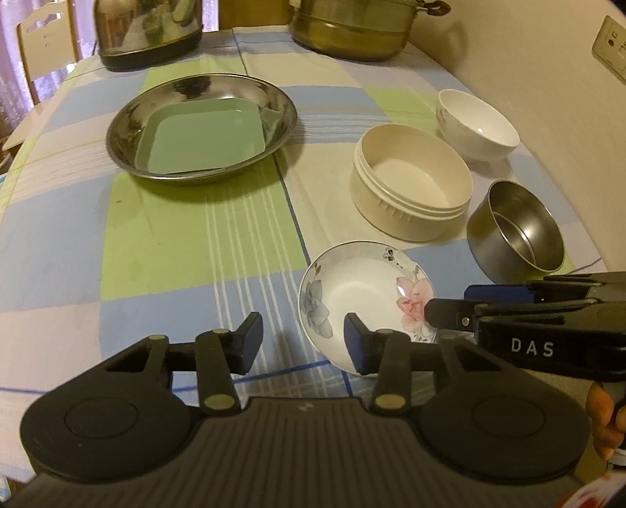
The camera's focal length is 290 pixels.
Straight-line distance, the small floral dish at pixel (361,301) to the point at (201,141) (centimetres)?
23.3 cm.
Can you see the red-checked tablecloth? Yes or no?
No.
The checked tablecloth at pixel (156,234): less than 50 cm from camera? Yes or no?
Yes.
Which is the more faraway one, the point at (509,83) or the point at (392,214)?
The point at (509,83).
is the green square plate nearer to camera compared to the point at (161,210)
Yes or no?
No.
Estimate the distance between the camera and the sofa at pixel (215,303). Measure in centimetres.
No sofa visible.
